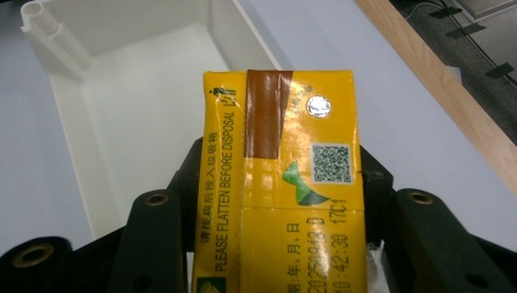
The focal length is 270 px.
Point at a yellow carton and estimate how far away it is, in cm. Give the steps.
Position in the image: (282, 244)
Opposite edges: (200, 181), (361, 181)
Span in pixels = 361 − 200 = 161 px
True span ≈ 4.5 cm
Distance = focal length × true span ÷ span in pixels = 270 × 4.5 ÷ 161 = 7.5 cm
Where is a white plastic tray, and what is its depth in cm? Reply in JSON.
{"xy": [126, 51], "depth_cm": 32.9}
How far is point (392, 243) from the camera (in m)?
0.07
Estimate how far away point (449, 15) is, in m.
1.37
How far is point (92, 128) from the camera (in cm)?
28.8
